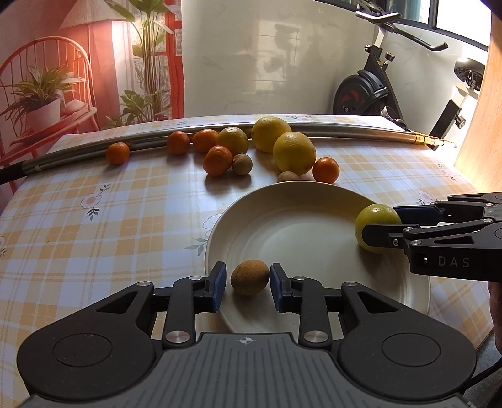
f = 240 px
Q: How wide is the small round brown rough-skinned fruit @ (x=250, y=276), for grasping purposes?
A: Something like 2.9 cm.
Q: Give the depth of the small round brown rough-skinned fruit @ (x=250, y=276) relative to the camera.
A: About 15.7 cm from the camera.
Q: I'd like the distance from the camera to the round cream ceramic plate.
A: It's about 23.3 cm away.
